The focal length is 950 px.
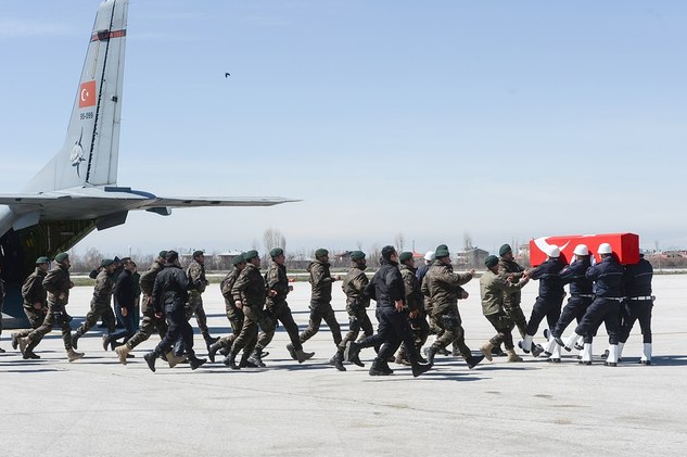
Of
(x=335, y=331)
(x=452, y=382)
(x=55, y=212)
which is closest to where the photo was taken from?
(x=452, y=382)

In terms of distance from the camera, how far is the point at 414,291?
47.2ft

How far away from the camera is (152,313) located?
15305mm

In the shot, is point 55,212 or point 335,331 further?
point 55,212

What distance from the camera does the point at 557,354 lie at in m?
15.5

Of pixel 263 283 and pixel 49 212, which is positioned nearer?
pixel 263 283

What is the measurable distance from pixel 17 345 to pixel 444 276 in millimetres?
9892

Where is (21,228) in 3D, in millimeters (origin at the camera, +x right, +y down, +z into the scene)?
(-7742, 0, 22813)

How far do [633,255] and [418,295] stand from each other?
144 inches

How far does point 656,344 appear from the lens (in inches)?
718

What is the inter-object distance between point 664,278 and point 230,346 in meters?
56.0

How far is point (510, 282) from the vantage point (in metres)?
15.7

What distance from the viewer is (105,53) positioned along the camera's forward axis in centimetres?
2340

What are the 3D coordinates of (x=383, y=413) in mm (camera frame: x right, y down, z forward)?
(444, 2039, 10456)

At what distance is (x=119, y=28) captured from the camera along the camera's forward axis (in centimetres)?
2345

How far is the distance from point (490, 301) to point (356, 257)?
228cm

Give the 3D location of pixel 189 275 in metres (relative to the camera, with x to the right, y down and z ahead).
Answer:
(-2.91, 0.88, 17.88)

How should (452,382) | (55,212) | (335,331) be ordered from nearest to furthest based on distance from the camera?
1. (452,382)
2. (335,331)
3. (55,212)

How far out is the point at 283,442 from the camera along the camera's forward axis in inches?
350

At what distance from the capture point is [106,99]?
2329 centimetres

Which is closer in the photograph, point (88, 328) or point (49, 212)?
point (88, 328)

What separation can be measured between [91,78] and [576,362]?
1416cm

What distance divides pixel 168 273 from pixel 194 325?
13.5 m
